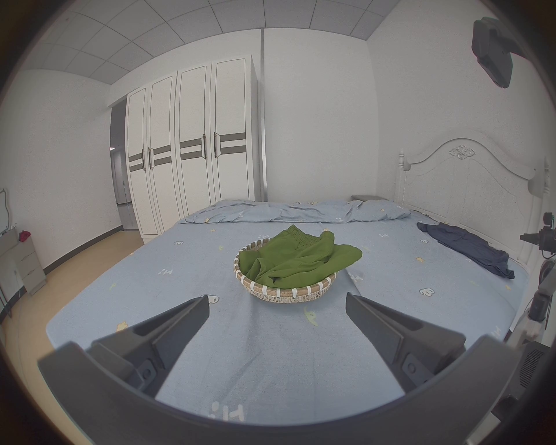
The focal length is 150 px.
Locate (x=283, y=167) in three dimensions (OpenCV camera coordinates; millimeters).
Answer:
(78, -691, 1807)

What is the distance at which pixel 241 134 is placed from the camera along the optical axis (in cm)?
122.6

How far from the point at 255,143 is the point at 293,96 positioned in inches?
33.35

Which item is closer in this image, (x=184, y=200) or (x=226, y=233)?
(x=226, y=233)

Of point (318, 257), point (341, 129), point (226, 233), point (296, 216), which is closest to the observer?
point (318, 257)

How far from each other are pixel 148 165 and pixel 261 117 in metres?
1.434

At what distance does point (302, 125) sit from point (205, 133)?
1128mm

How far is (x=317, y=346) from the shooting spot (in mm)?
219

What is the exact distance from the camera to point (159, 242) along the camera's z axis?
0.644 metres

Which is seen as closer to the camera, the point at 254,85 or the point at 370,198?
the point at 254,85

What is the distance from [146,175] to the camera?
4.331ft

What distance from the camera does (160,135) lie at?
3.899 feet

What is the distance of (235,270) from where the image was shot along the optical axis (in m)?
0.329

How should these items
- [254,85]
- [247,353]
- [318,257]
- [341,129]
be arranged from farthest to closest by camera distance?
[341,129], [254,85], [318,257], [247,353]

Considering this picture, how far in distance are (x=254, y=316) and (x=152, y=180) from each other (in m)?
1.845

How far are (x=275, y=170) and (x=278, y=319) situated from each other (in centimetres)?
176.1

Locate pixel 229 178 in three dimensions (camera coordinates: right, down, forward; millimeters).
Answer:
(-454, -427, 1355)

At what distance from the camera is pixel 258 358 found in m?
0.201

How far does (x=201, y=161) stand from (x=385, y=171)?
213.5cm

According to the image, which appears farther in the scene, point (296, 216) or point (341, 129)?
point (341, 129)

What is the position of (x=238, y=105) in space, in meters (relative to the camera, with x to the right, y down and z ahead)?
(-0.359, -1.075, 1.134)

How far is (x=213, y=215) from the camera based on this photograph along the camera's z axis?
0.955 meters

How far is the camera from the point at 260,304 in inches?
12.66
